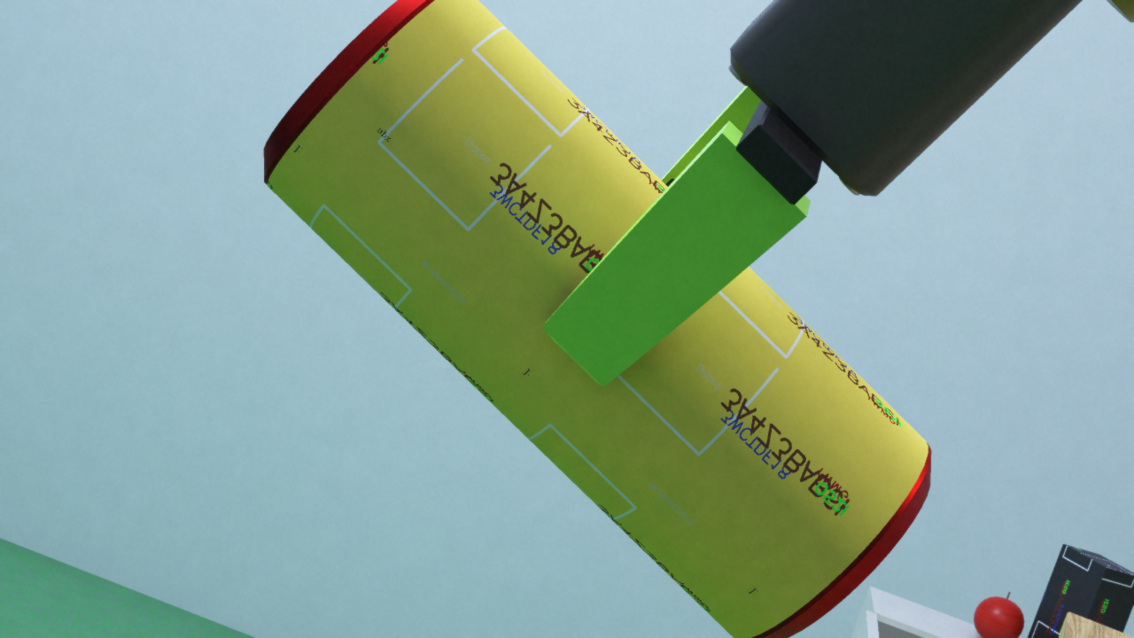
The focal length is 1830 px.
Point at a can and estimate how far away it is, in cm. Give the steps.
Position in the image: (508, 238)
Opposite edges: (336, 58), (869, 574)
Size in pixels = sqrt((869 - 336)**2 + (574 - 58)**2) = 742 px
True size ~ 13.3 cm
Depth = focal length * true size / size in pixels = 1830 * 13.3 / 742 = 32.8 cm
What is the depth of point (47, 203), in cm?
358.0
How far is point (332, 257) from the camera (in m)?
3.510
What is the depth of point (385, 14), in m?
0.328
